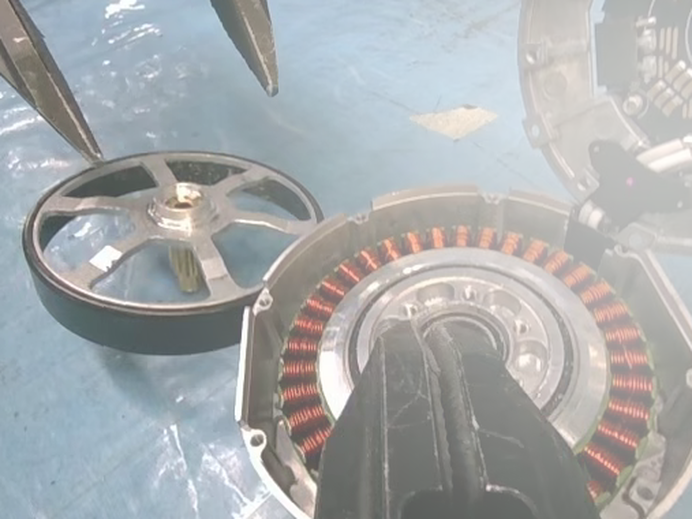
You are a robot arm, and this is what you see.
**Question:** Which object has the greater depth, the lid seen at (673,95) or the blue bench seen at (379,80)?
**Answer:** The blue bench

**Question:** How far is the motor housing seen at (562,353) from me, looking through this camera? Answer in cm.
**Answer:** ~10.8 cm

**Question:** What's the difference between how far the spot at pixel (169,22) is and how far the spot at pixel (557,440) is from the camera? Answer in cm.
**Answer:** ~28.2 cm

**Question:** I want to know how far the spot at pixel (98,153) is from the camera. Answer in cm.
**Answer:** ~15.2 cm

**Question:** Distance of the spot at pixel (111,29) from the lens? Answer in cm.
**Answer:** ~35.4 cm

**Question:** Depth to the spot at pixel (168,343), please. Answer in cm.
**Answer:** ~13.6 cm

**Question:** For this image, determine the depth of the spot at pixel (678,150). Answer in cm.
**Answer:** ~11.1 cm

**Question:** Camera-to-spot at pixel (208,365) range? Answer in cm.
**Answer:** ~15.4 cm

